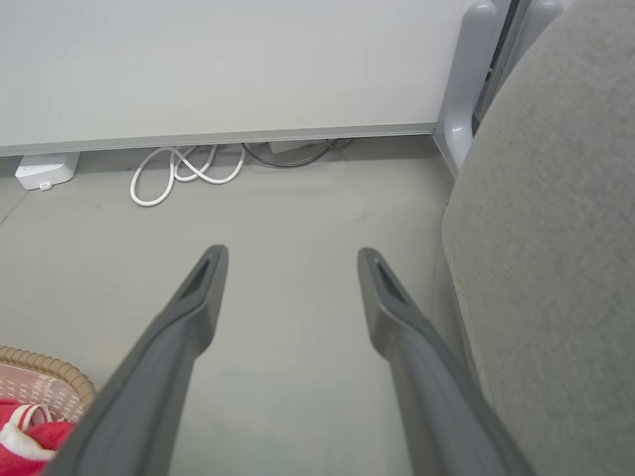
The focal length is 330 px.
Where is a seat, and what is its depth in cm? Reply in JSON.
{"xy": [607, 236], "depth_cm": 12.3}
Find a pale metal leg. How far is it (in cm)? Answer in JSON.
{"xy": [463, 67], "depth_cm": 43.6}
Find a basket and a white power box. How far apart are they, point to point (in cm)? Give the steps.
Basket: at (3, 353), depth ≈ 22.4 cm
White power box: at (46, 171), depth ≈ 58.1 cm
Gap across the image ≈ 31.7 cm
Depth gap = 58.1 − 22.4 = 35.7 cm
Total distance = √(gap across the image² + depth gap²) = √(31.7² + 35.7²) = 47.7 cm
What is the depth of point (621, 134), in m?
0.123
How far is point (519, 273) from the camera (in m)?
0.178
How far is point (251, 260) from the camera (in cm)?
45.6
